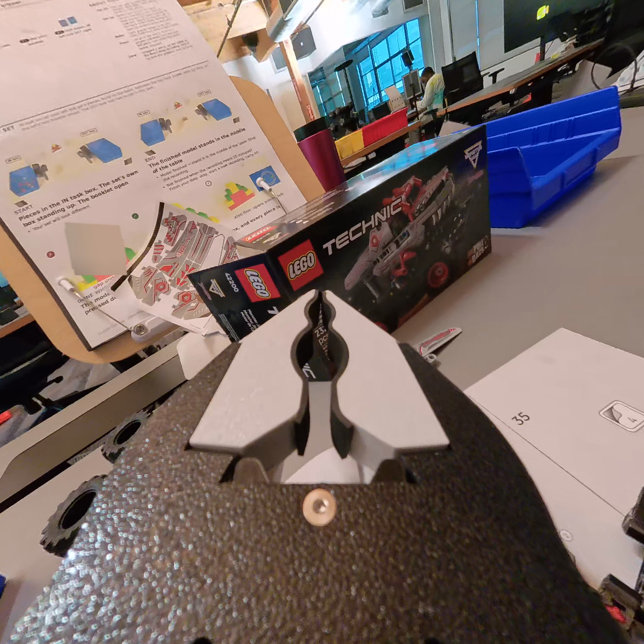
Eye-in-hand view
Q: I want to know how far the spot at pixel <185, 315> is from the camera.
A: 27.5cm
Q: I'm trying to figure out if the spot at pixel <18, 498> or the spot at pixel <541, 91> is closer to the camera. Which?
A: The spot at pixel <18, 498>
Q: Depth-wise, how much farther is the spot at pixel <221, 199> than the spot at pixel <498, 337>?
A: 8.3cm
Q: How far does the camera sit from the spot at pixel <501, 317>?
A: 24.8cm
Q: distance from camera to the spot at pixel <322, 482>?
A: 16.2cm
Q: dist the spot at pixel <221, 199> to the spot at pixel <498, 337>?
A: 32.2cm
